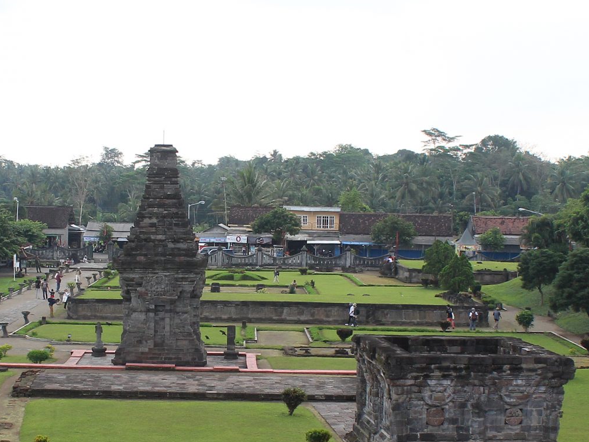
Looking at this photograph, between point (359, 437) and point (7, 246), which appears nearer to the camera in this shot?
point (359, 437)

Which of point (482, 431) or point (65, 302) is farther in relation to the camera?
point (65, 302)

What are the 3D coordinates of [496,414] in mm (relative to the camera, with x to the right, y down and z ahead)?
(3264, 3169, 15081)

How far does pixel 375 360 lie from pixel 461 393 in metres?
1.53

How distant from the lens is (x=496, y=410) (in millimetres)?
15070

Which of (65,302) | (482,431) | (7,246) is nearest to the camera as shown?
(482,431)

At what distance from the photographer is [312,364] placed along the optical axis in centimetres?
3224

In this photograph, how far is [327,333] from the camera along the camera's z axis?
1588 inches

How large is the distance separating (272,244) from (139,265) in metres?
48.2

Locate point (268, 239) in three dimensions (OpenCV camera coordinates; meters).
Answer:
(-2.33, 1.67, 78.18)

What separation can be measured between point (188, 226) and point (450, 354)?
1563cm

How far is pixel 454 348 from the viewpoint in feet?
56.5

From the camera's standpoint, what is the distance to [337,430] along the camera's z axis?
22153 millimetres

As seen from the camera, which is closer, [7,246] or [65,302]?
[65,302]

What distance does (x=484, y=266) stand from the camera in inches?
2729

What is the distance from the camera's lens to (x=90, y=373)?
27521mm

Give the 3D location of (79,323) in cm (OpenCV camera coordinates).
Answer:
(-969, 460, 3978)

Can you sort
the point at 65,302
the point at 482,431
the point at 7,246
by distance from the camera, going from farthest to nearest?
the point at 7,246 > the point at 65,302 > the point at 482,431

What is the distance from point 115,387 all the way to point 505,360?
1383 centimetres

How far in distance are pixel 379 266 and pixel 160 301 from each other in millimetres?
43369

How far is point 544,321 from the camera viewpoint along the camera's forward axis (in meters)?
49.2

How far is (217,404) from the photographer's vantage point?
965 inches

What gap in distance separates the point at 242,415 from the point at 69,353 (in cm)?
1066
